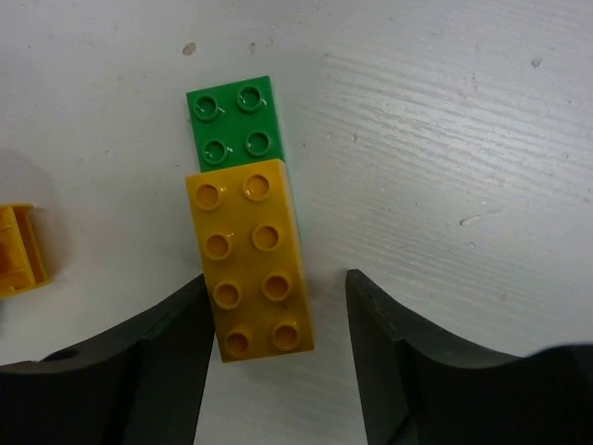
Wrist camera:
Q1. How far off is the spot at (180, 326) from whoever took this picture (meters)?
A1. 0.102 meters

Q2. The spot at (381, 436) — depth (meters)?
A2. 0.091 meters

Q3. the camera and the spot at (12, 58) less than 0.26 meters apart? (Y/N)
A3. Y

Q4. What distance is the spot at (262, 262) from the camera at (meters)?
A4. 0.123 meters

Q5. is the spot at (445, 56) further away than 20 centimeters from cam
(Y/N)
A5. N

